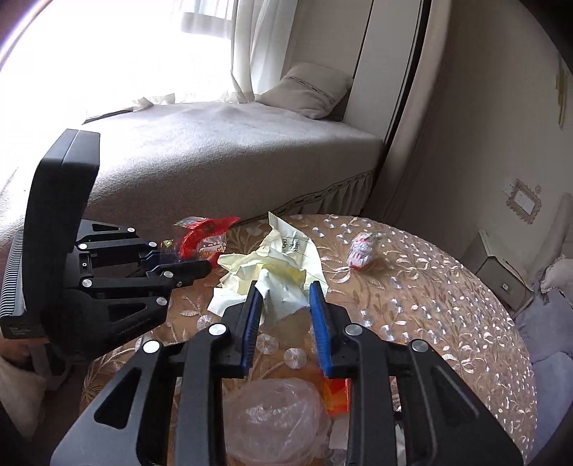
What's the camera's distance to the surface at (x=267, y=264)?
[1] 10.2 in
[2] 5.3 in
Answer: 2
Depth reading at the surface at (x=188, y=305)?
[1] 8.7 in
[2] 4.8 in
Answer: 1
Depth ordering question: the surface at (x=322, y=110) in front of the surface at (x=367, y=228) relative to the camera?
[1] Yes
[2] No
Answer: 2
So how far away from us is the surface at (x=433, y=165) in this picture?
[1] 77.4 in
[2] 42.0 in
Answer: 2
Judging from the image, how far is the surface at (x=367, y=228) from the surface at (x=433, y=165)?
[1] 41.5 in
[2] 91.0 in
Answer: 1
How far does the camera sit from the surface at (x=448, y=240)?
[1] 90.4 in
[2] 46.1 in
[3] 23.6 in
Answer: 2
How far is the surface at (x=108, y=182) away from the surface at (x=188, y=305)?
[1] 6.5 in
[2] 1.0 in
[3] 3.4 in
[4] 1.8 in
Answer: 1
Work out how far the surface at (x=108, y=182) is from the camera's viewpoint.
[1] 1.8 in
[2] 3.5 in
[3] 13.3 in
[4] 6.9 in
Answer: 4
